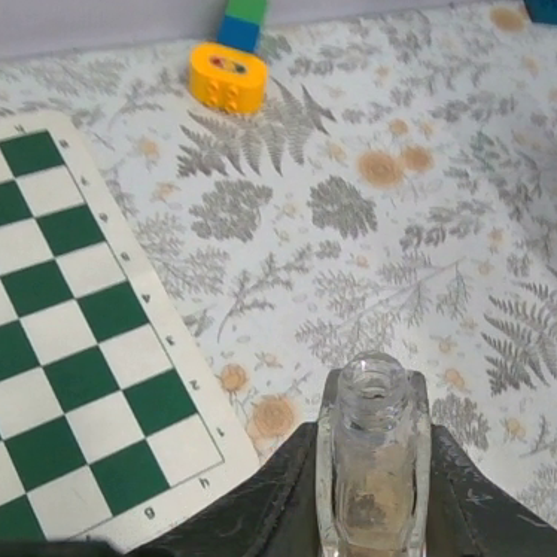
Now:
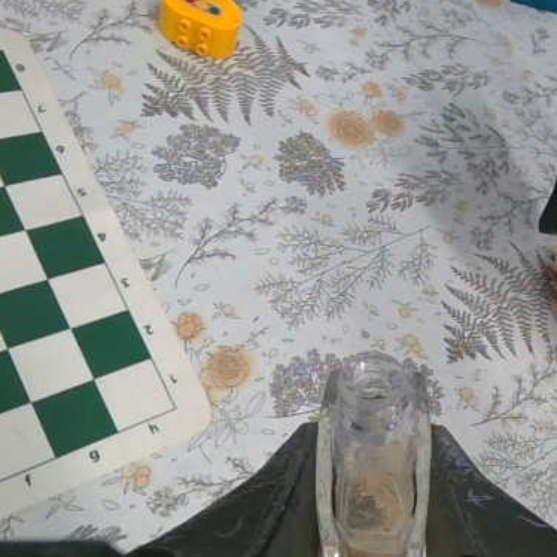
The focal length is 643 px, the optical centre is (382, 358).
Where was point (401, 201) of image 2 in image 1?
[434, 236]
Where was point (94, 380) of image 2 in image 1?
[146, 438]
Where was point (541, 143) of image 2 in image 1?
out of view
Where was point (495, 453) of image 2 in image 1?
[545, 484]
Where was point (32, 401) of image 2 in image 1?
[88, 463]
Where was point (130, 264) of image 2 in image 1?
[173, 322]
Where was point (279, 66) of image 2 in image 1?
[305, 113]
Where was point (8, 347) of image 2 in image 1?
[64, 412]
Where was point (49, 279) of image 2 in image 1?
[99, 343]
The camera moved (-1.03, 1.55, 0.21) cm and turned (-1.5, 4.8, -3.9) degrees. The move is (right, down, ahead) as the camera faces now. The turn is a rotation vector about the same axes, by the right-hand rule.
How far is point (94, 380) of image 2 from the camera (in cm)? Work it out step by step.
Match in image 1: (146, 438)
Lens distortion: small
With the camera's turn undone = (146, 438) rotated by (1.5, -4.8, 3.9) degrees = (79, 405)
Shift in y = 405 - 380 = 25 px
Pixels from centre = 405 - 358 = 47 px
Depth = (focal length * move down - pixels from centre * move ahead) / shift = (643 * 1.55 - 47 * 0.21) / 25 = (996.65 - 9.87) / 25 = 986.78 / 25 = 39.5 cm
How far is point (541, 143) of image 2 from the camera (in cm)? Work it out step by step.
Match in image 1: out of view, so can't triangulate
Depth ≈ 64.3 cm
